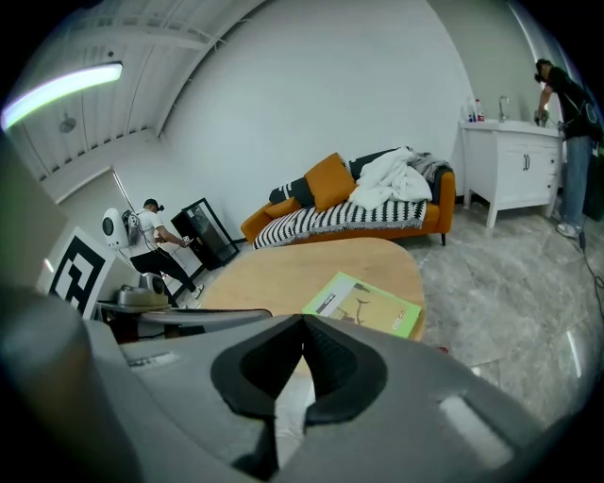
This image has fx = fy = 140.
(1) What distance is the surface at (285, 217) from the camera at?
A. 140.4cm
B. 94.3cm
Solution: A.
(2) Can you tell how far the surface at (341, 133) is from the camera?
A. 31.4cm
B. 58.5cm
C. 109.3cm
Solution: C.
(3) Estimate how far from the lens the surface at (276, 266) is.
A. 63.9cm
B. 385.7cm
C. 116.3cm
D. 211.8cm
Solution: A.
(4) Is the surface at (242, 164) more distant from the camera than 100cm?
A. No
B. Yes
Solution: B.
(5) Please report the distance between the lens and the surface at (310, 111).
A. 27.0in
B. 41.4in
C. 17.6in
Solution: B.
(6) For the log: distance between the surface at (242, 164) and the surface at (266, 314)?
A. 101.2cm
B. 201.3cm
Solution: B.
